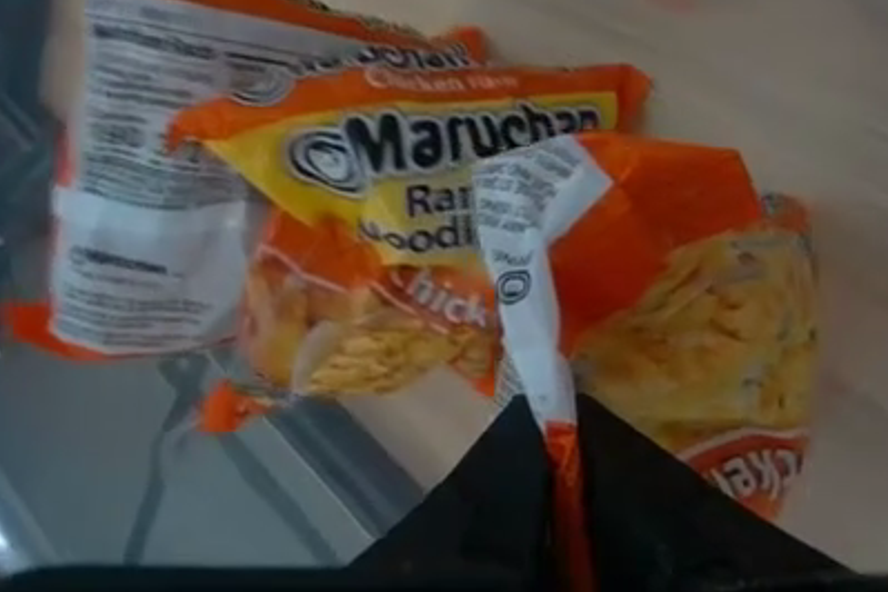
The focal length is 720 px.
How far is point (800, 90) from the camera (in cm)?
18.8
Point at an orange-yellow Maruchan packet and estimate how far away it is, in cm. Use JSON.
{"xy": [650, 279], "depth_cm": 11.2}
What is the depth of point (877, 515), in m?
0.18
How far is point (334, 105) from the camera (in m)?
0.17
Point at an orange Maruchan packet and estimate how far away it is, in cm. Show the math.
Location: (368, 308)
Edge pixels: (406, 74), (440, 366)
Span in the image = sqrt((440 - 406)^2 + (366 - 74)^2) = 294 px
Physical span ≈ 7.7 cm
Depth = focal length * physical span / span in the image = 720 * 7.7 / 294 = 18.9 cm
